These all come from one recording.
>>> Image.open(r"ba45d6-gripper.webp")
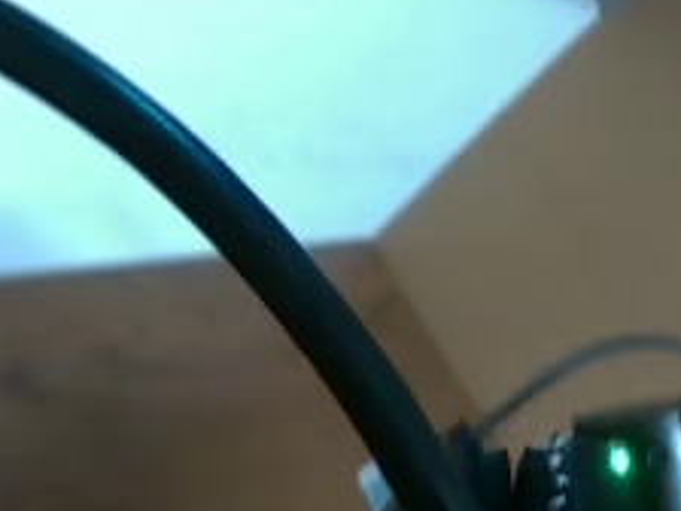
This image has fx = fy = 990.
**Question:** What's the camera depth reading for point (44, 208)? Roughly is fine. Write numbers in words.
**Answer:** seventy centimetres

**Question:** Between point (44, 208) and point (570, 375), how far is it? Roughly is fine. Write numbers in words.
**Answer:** fifty-two centimetres

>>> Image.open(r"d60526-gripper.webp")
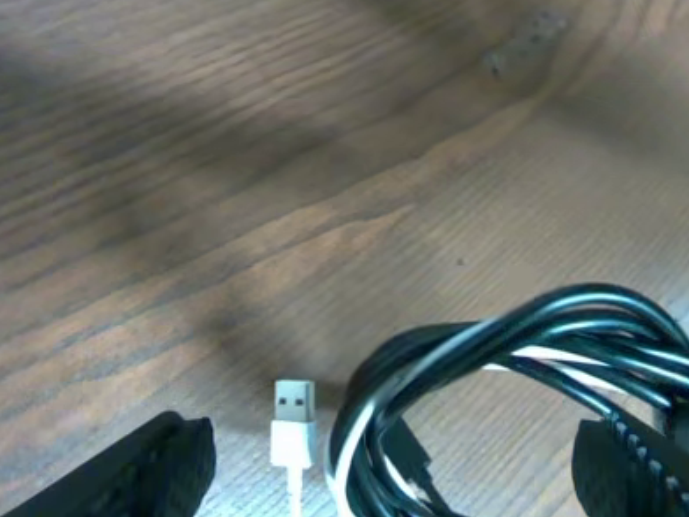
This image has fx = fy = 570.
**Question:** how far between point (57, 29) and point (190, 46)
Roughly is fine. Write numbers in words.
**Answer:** five centimetres

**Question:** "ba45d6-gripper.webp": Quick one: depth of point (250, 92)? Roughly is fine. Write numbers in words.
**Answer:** seventy-one centimetres

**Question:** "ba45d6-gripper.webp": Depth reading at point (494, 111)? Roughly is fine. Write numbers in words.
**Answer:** ninety-eight centimetres

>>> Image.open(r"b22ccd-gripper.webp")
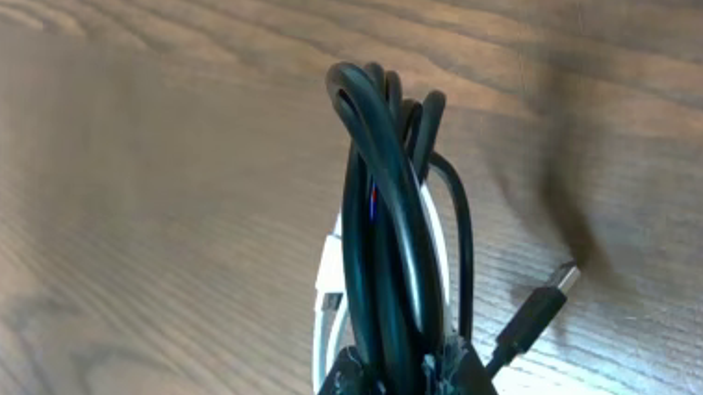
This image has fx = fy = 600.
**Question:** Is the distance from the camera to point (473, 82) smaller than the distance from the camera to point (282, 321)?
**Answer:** yes

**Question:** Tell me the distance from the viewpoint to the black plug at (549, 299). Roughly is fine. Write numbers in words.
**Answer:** twenty-three centimetres

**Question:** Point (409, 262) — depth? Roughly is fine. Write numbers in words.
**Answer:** nine centimetres

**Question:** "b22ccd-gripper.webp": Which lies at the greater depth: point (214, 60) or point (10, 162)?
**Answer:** point (10, 162)

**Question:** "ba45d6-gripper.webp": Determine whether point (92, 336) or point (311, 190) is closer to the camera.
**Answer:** point (92, 336)

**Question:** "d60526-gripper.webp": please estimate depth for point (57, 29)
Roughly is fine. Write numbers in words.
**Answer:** twenty-five centimetres

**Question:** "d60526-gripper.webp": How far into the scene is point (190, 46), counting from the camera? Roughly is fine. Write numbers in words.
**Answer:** twenty-seven centimetres

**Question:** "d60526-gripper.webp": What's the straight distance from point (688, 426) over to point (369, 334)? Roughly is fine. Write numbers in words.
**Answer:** seventeen centimetres

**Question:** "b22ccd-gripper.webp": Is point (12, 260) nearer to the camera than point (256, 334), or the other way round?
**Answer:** point (256, 334)

